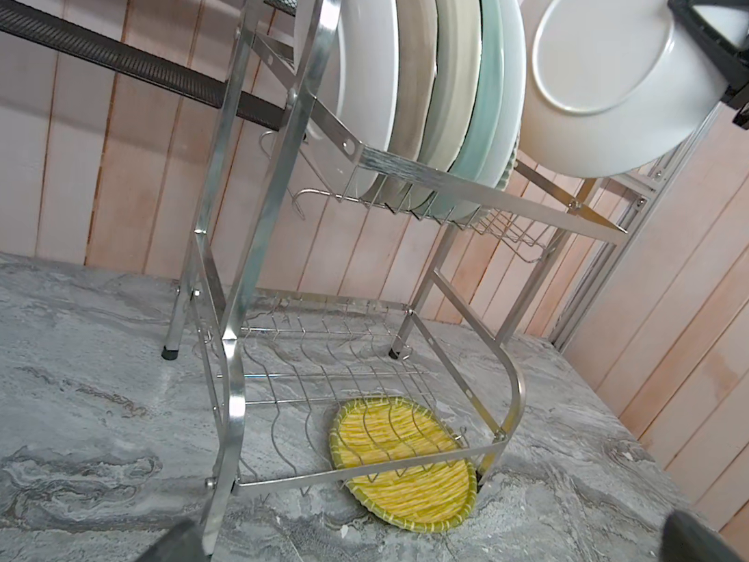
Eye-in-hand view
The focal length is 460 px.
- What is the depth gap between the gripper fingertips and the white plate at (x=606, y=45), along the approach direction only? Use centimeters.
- Approximately 33.8 centimeters.
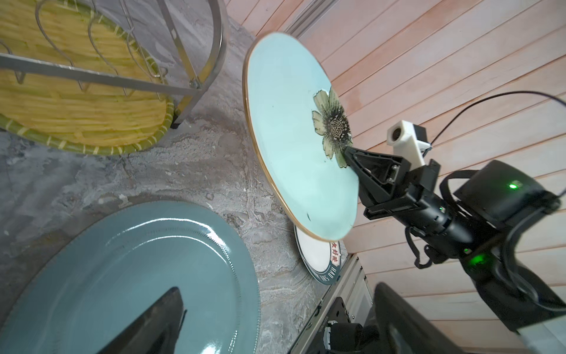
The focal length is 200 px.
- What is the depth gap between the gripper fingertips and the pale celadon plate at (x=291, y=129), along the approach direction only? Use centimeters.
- Approximately 14.4 centimeters.
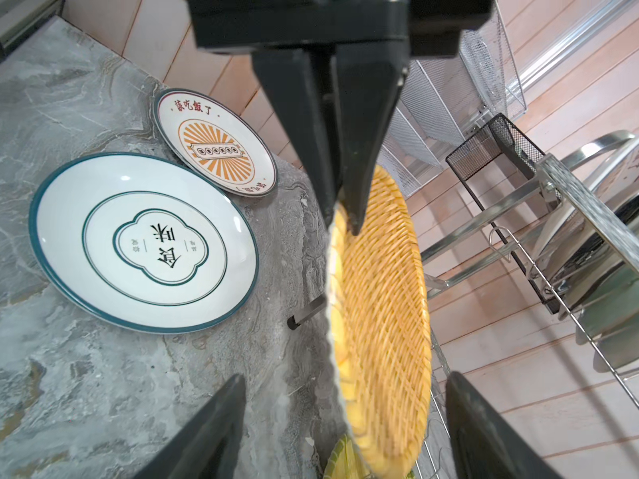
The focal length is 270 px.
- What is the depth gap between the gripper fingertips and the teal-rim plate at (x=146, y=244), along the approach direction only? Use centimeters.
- Approximately 17.9 centimeters.
